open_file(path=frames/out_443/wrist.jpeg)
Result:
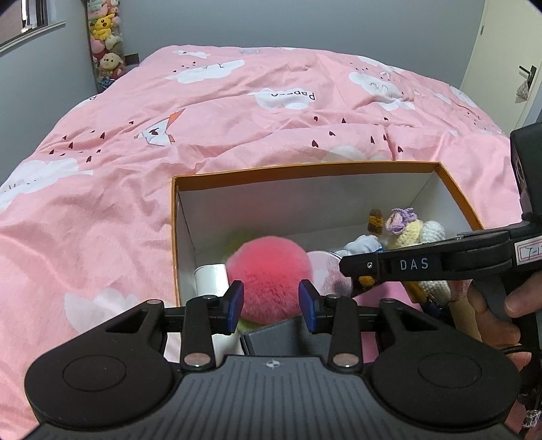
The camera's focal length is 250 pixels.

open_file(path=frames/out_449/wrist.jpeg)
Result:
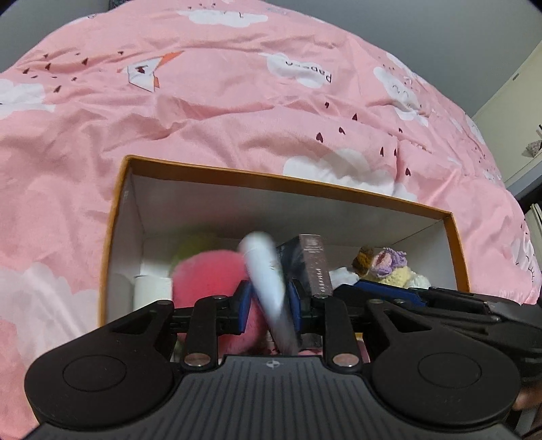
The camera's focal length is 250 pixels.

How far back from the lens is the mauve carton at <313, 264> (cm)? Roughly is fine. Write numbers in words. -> Eighteen centimetres
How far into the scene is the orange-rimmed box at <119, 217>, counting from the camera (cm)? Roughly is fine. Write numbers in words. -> Eleven centimetres
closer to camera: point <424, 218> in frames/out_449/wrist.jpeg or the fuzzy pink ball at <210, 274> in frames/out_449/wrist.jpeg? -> The fuzzy pink ball at <210, 274> in frames/out_449/wrist.jpeg
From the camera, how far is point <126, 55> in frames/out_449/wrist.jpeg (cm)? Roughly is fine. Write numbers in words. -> Thirty centimetres
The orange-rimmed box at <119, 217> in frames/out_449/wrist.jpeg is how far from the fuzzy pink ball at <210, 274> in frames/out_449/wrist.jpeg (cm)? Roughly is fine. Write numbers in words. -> Seven centimetres
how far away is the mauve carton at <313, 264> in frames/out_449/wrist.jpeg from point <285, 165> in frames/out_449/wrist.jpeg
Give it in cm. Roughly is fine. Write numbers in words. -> Fourteen centimetres
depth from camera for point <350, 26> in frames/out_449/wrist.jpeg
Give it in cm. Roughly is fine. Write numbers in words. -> One hundred twenty-eight centimetres
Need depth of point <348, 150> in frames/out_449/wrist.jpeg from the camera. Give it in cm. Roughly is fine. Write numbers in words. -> Thirty-one centimetres
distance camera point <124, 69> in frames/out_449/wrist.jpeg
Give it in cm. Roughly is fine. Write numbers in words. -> Twenty-eight centimetres
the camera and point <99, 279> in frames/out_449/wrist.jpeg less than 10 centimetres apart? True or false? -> False
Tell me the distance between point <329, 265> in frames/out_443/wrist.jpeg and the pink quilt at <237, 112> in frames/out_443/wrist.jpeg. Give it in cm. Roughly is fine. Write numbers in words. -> Thirty-seven centimetres
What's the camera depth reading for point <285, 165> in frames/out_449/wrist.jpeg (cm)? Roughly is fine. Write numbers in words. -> Twenty-eight centimetres
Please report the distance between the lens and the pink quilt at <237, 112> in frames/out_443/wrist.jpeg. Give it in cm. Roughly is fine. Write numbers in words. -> Forty-six centimetres
